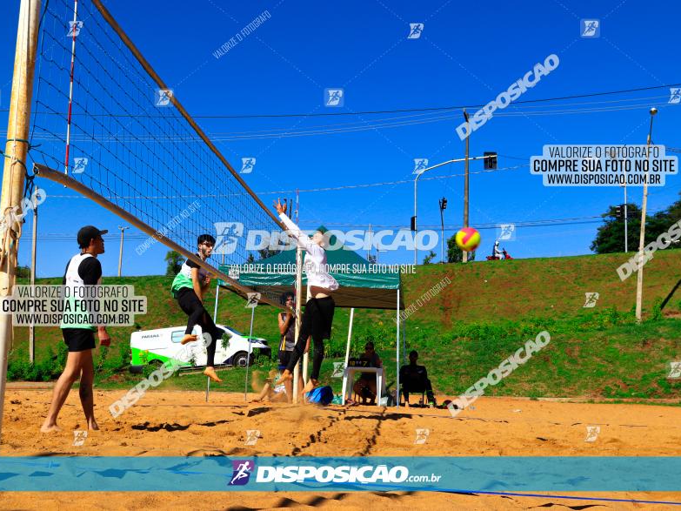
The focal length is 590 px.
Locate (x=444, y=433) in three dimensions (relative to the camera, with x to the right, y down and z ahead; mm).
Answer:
(1072, 1824, 6071)

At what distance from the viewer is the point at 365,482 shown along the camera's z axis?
382cm

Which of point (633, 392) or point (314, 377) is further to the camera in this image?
point (633, 392)

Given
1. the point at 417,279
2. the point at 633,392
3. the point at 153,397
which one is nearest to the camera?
the point at 153,397

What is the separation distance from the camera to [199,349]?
65.9 ft

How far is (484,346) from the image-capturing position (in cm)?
1861

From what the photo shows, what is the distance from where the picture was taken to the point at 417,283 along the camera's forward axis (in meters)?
33.9

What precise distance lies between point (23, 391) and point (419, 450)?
9135 millimetres

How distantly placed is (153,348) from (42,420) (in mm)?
15224

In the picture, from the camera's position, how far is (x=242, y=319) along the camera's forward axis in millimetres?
30039

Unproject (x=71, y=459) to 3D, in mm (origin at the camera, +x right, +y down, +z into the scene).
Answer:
(-1583, 1199, 3455)

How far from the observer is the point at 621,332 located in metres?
18.2

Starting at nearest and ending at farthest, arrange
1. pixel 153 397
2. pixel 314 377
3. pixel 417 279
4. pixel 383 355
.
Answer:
pixel 314 377
pixel 153 397
pixel 383 355
pixel 417 279

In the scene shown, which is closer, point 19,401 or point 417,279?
point 19,401

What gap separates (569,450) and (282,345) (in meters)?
5.58

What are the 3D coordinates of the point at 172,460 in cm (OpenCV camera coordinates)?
(-108, 131, 377)

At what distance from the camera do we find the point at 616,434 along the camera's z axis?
6483 mm

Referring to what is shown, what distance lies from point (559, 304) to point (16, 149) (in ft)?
97.9

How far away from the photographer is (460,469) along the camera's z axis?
443 cm

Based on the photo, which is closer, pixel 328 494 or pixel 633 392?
pixel 328 494

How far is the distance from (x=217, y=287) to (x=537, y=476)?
27.5 feet

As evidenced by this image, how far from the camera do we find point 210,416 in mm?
6204

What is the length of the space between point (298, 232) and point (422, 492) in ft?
10.6
